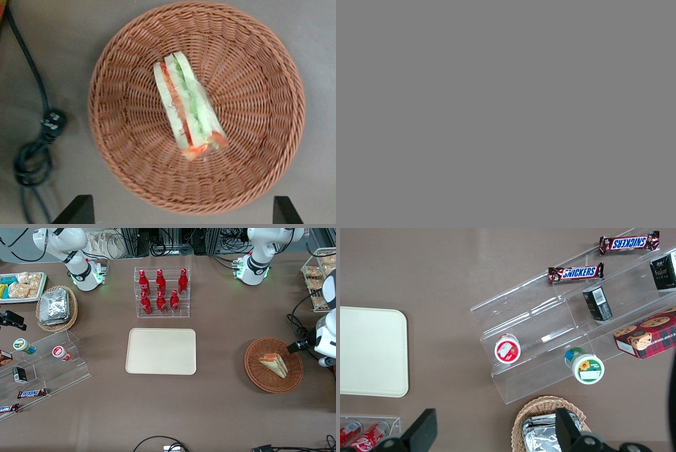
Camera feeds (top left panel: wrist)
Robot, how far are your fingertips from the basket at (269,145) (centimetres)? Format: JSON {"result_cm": 28.9}
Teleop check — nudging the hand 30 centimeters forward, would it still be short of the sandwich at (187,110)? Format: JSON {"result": false}
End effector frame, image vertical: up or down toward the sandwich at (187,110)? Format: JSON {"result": "up"}
